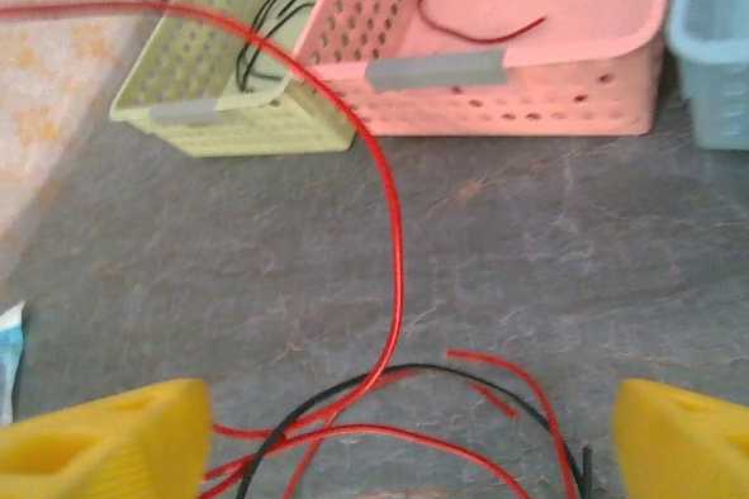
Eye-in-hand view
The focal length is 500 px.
[request] Keeping the pink basket at (578, 75) where it is, which way must the blue basket at (739, 29) be moved to reach it, right or left?
[reply] left
[request] Quick check: if the gripper pushes 100 mm straight ahead, do the fingertips go beyond the blue basket at (739, 29)?
[reply] no
